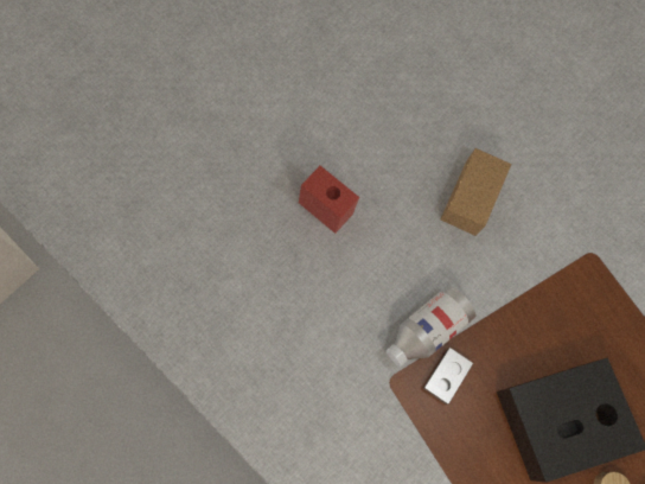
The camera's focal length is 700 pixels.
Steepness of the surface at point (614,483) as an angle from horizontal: 0 deg
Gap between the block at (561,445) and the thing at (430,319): 10 cm
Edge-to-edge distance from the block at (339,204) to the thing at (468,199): 14 cm
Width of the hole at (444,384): 2 cm
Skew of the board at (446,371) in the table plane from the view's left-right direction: 56 deg
